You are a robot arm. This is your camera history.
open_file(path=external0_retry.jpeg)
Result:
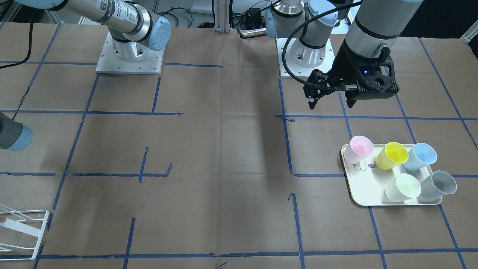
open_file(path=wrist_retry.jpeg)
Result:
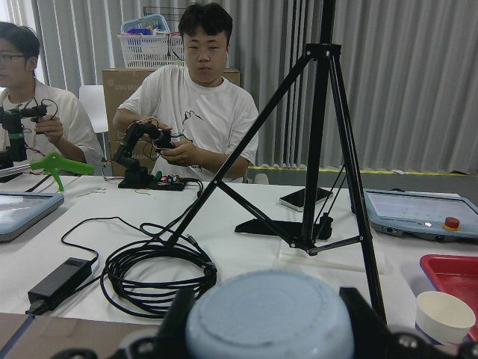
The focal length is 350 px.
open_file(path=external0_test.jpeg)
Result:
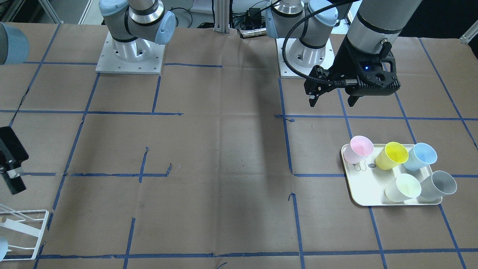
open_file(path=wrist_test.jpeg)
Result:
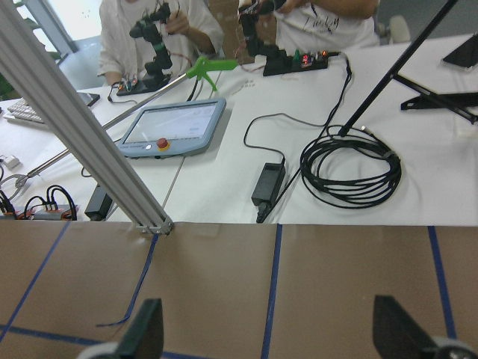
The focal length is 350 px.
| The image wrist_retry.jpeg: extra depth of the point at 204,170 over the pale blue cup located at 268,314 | 130 cm |
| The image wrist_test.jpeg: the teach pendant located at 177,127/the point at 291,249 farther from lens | the teach pendant located at 177,127 |
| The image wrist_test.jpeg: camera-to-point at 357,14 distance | 127 cm |
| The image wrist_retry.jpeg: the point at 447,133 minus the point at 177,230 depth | 248 cm |
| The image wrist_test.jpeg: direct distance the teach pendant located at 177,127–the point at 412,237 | 67 cm |
